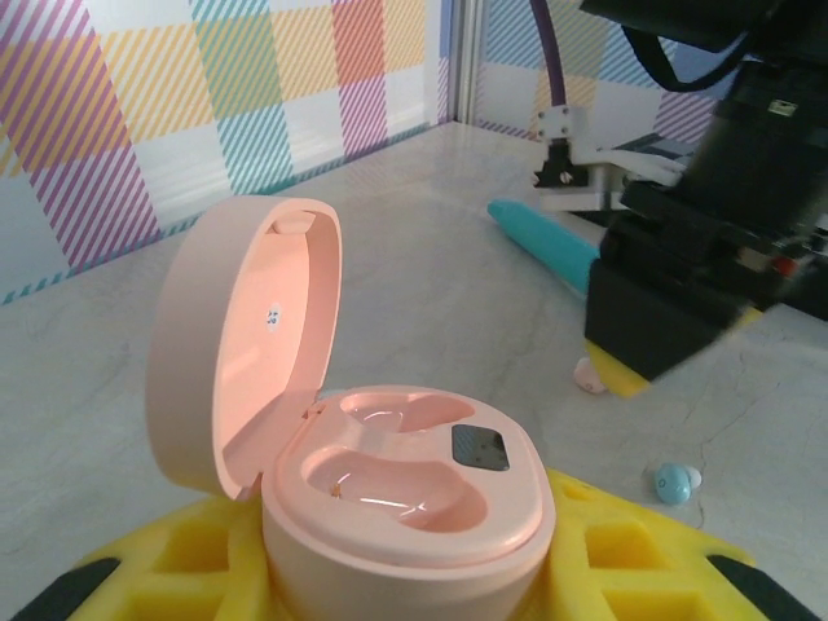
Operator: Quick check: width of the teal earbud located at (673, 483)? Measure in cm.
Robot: 2.6 centimetres
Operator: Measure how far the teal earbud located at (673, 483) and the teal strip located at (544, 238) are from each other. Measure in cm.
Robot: 22.9 centimetres
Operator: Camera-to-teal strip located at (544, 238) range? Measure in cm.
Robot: 42.8 centimetres
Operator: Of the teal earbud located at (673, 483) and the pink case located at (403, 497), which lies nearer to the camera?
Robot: The pink case
